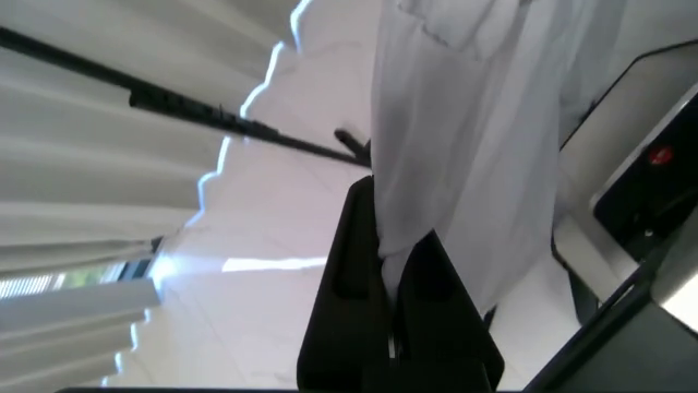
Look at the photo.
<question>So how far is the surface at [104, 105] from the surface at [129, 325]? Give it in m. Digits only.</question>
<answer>1.18</answer>
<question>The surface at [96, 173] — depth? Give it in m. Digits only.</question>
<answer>1.21</answer>
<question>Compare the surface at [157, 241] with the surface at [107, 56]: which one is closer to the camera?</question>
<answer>surface at [107, 56]</answer>
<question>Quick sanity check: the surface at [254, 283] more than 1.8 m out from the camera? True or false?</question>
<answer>false</answer>
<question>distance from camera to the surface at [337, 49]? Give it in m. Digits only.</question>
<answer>1.24</answer>
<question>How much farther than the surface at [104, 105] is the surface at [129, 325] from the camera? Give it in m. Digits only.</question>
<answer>0.68</answer>
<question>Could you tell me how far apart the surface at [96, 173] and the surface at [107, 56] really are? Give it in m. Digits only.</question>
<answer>0.42</answer>
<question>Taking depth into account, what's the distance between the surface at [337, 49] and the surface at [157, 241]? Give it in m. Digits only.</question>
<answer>1.21</answer>
